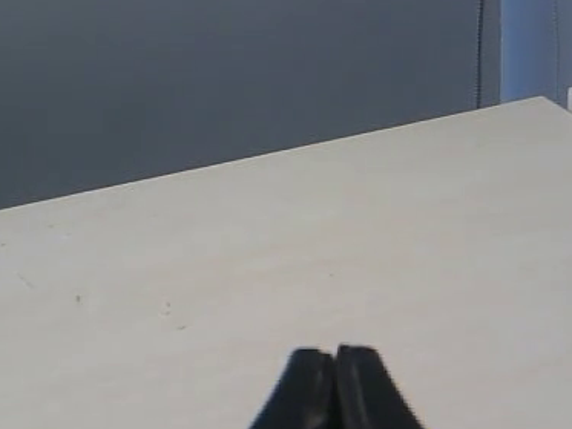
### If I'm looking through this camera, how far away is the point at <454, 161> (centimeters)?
61.7 cm.

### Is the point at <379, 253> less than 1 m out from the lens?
yes

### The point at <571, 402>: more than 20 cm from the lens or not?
yes

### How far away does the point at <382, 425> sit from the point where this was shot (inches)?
Maybe 3.6 in.

